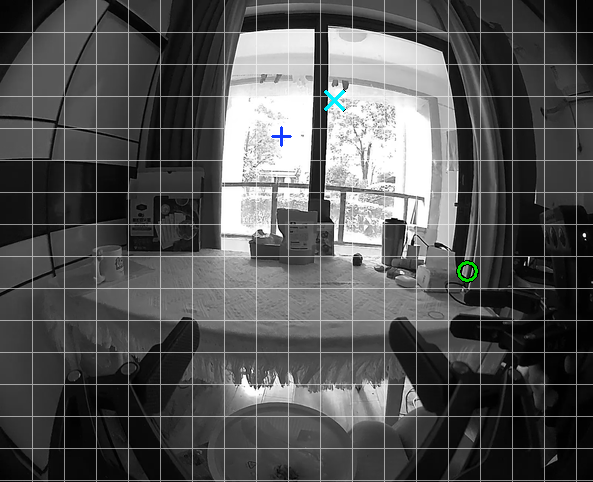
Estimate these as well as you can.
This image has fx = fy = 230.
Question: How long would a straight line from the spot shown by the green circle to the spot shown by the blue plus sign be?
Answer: 7.5 feet

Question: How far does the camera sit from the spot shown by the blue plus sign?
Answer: 7.8 feet

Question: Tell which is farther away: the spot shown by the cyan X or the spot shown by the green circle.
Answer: The spot shown by the cyan X

